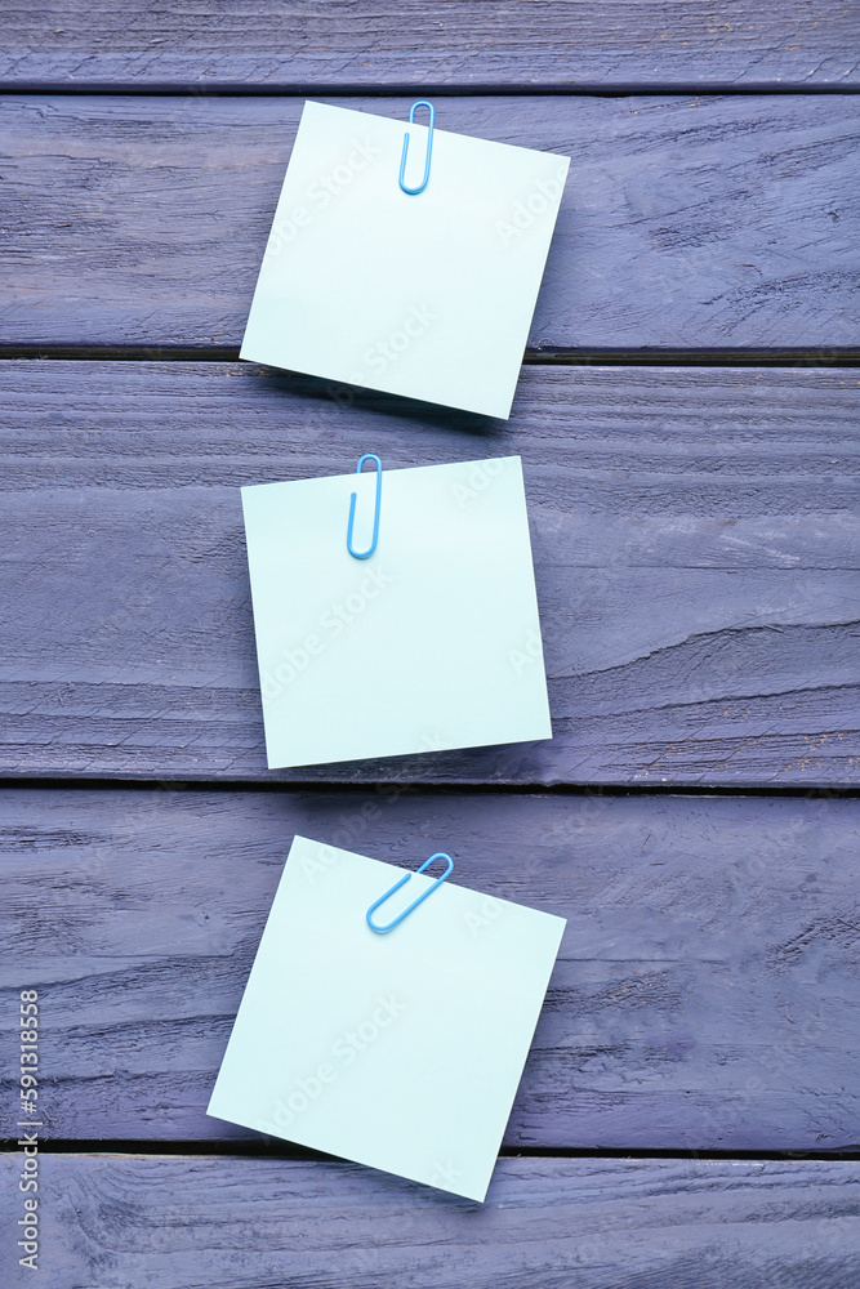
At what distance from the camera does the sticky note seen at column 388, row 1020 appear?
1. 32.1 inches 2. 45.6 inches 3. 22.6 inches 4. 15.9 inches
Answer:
4
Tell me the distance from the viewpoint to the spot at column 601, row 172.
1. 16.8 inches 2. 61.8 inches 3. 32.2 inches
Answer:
1
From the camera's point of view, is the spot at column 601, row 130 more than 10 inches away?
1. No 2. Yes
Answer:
2
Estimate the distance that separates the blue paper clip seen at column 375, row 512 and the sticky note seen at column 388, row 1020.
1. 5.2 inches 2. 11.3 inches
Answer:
1
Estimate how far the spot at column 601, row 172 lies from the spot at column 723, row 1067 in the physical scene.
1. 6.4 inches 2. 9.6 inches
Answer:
2
